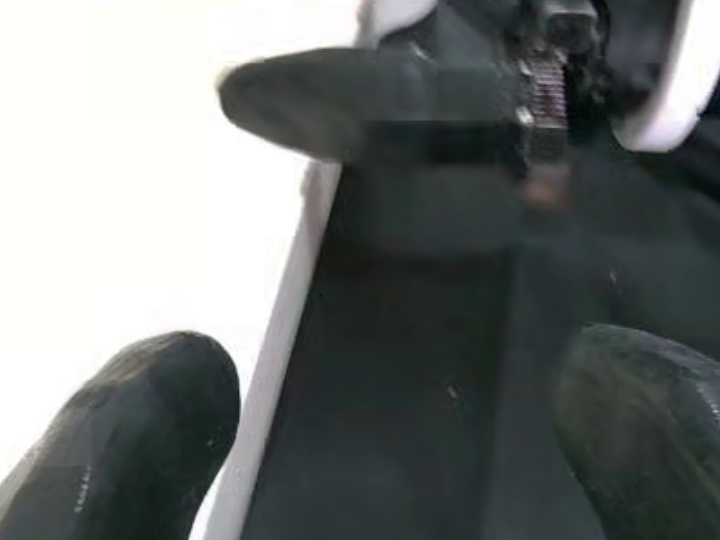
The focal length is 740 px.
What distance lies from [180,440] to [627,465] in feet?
0.161

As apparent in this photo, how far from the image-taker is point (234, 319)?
0.553 feet

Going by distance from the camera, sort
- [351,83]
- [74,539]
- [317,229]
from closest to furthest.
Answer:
1. [74,539]
2. [351,83]
3. [317,229]

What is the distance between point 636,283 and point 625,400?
0.147 m

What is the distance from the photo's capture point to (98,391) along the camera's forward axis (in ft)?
0.252

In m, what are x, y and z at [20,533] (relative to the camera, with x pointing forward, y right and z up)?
(0.058, -0.028, -0.022)

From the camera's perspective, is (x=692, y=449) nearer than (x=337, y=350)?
Yes

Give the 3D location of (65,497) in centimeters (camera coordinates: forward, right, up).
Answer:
(6.1, -2.5, -2.0)

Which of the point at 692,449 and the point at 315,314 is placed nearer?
the point at 692,449

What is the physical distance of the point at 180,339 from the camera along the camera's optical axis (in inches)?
3.79

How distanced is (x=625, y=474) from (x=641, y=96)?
108 mm

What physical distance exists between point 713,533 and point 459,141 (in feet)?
0.362

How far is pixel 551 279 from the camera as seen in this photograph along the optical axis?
213 mm

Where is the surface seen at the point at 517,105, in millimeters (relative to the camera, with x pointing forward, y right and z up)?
(158, 33, 34)

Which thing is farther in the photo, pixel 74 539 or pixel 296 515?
pixel 296 515

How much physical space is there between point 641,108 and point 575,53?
0.020 m

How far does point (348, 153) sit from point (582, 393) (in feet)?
0.288

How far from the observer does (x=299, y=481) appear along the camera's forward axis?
0.167m

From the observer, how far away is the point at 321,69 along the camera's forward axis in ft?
0.518

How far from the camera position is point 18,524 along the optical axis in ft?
0.196

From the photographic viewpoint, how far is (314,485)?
167mm

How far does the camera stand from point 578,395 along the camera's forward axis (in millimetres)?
93

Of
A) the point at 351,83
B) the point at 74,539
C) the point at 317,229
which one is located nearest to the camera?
the point at 74,539
